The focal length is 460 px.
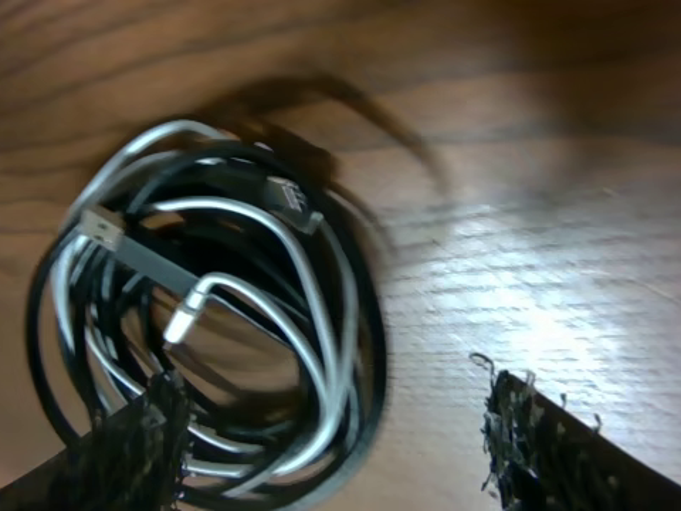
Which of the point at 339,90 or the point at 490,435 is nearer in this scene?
the point at 490,435

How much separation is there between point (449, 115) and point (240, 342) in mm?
115

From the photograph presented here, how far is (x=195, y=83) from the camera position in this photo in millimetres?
131

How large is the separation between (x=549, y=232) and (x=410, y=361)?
0.200 ft

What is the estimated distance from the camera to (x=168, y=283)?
5.31 inches

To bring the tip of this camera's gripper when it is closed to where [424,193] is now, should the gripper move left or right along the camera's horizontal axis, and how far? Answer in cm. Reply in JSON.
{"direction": "right", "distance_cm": 2.5}

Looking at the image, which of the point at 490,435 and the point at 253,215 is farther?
the point at 253,215

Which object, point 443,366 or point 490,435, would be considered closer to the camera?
point 490,435

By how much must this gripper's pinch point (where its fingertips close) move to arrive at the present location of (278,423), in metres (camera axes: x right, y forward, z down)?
(-0.022, 0.093, 0.035)

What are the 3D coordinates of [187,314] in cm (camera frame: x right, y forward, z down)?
(-4.6, 13.8, 1.8)

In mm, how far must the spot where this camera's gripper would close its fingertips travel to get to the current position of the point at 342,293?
49

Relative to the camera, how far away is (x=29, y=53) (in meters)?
0.148

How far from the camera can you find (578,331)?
126 mm

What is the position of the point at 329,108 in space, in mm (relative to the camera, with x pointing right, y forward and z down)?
(-3, 121, -39)

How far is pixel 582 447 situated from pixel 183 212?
0.376ft

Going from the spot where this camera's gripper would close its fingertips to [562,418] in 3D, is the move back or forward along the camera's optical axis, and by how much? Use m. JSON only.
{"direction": "back", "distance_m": 0.018}

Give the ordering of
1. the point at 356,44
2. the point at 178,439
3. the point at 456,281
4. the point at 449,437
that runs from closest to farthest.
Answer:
1. the point at 178,439
2. the point at 356,44
3. the point at 456,281
4. the point at 449,437

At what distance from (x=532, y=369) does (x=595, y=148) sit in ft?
0.216

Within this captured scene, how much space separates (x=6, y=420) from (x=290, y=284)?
29.3 centimetres

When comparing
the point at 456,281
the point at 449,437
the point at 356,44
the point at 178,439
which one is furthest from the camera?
the point at 449,437

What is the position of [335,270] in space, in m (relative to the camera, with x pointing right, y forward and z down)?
(-0.002, 0.138, 0.004)

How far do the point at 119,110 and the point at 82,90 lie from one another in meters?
0.015

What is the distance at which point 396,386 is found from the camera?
159mm

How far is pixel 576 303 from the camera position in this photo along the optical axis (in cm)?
12.2

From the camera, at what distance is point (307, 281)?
0.118 meters

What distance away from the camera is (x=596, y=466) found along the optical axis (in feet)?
0.209

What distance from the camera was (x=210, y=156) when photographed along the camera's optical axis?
12.4cm
